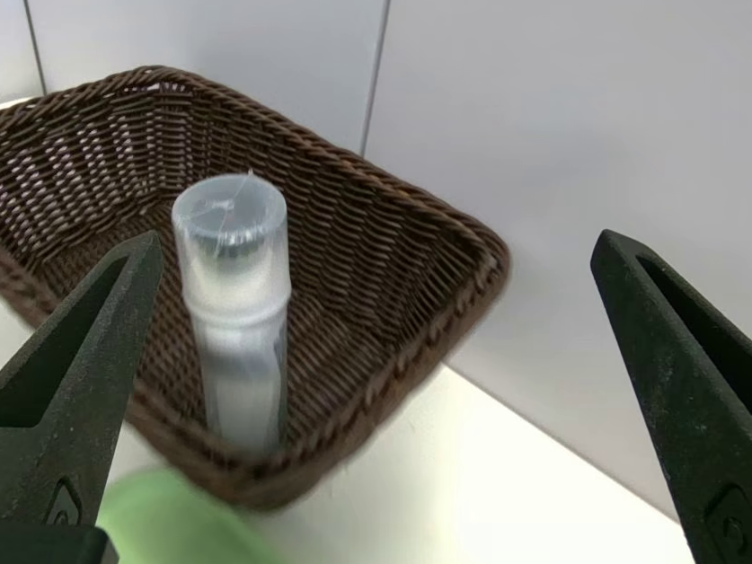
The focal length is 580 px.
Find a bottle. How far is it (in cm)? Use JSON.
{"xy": [234, 308], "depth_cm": 20.5}
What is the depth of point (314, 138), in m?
0.355
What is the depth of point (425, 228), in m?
0.319
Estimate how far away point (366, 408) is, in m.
0.220
